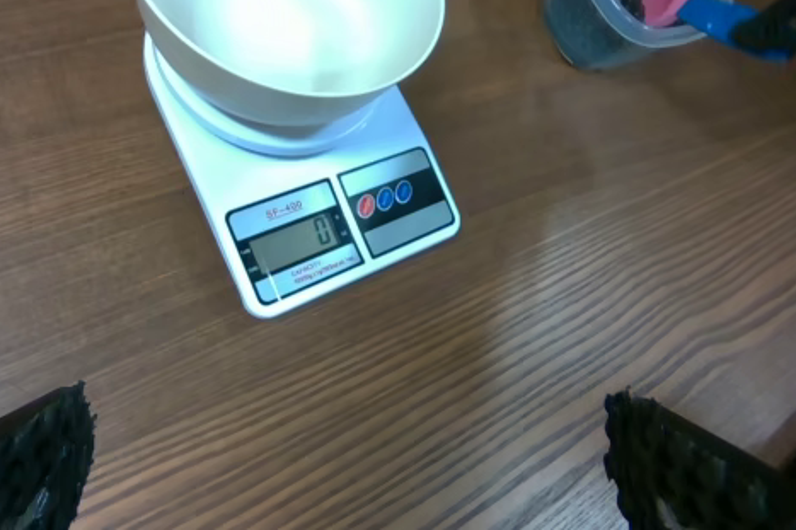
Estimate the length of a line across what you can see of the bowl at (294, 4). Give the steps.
Real size ≈ 15.0 cm
Edge pixels: (144, 21), (442, 21)
Size in the image = 442 − 144 = 298 px
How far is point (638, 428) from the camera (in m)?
0.091
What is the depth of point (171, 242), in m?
0.309
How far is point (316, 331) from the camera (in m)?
0.322
